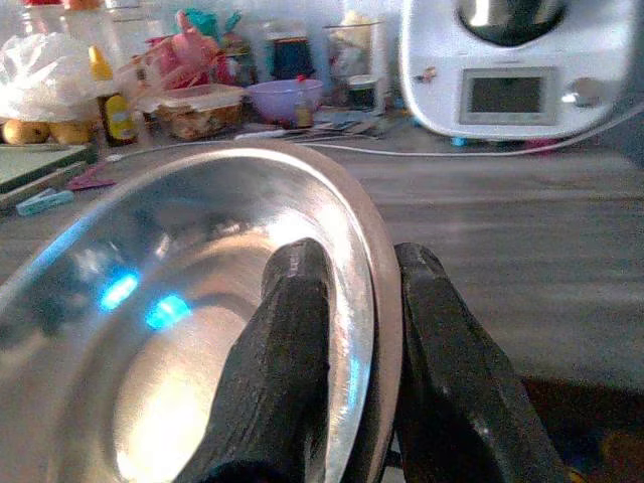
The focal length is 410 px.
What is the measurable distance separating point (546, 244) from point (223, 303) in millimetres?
265

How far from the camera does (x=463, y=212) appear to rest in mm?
365

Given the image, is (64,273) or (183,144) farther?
(183,144)

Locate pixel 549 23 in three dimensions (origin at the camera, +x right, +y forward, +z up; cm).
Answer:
(28.7, 51.3, 26.7)

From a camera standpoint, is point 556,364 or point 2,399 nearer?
point 2,399

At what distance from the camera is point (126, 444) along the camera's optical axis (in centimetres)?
13.4

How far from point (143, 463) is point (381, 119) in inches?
23.82

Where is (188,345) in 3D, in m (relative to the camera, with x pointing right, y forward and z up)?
(-0.048, 0.147, -0.040)

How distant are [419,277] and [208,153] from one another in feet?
0.324

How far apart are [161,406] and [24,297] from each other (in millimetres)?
71

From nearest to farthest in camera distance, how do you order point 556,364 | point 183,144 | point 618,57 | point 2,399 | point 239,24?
point 2,399 → point 556,364 → point 618,57 → point 183,144 → point 239,24

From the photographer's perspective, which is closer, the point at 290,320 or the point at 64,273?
the point at 290,320

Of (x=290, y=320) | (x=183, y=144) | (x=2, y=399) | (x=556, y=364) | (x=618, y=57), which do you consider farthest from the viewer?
(x=183, y=144)

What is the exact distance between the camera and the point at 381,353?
72 millimetres

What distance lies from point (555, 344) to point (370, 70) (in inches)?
23.80

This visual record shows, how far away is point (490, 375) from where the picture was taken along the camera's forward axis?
0.198 ft

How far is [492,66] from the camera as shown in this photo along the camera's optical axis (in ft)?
1.702

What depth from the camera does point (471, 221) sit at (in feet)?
1.146

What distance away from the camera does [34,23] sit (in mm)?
693

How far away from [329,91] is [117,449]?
2.266ft

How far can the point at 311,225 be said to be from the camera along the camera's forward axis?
12.8 centimetres

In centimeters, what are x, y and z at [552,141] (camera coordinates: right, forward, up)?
(27.7, 48.6, 11.2)

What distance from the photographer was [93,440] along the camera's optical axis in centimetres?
13.8
